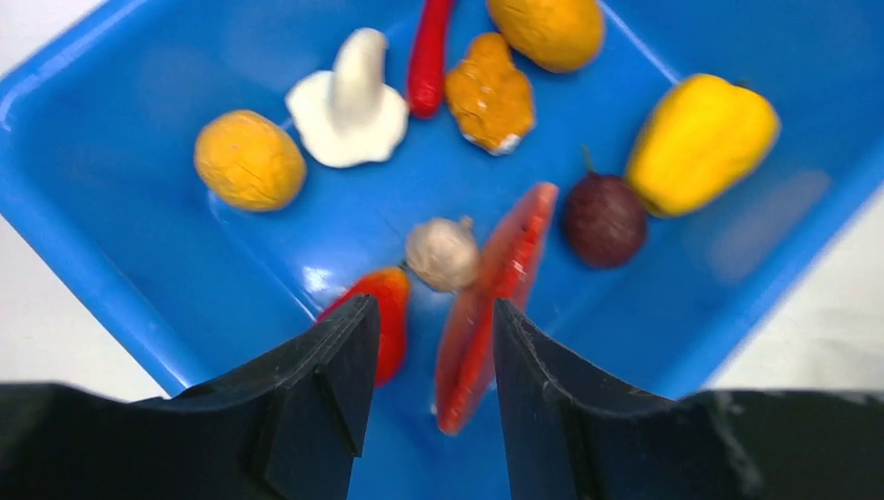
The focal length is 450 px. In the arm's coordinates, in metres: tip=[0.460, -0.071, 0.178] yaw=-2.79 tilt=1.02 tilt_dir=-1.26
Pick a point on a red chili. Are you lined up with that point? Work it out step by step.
Red chili: pixel (424, 85)
Spot straight below the gripper: (428, 310)
Error right in the picture ≈ -0.005 m
Error up in the picture ≈ 0.151 m
Picture right, in the arm's axes = (cos(yaw), sin(yaw)) = (cos(-2.79), sin(-2.79)) = (-0.939, -0.344)
Picture up, in the arm's axes = (-sin(yaw), cos(yaw)) = (0.344, -0.939)
Move = error right · picture right + error up · picture up = -0.005 · (-0.939, -0.344) + 0.151 · (0.344, -0.939) = (0.057, -0.140) m
Target = tip + move = (0.460, -0.071) + (0.057, -0.140) = (0.517, -0.211) m
Length of the move = √(0.057² + (-0.140)²) = 0.151 m
Lined up (within 0.02 m)? 0.151 ≥ 0.02, so no
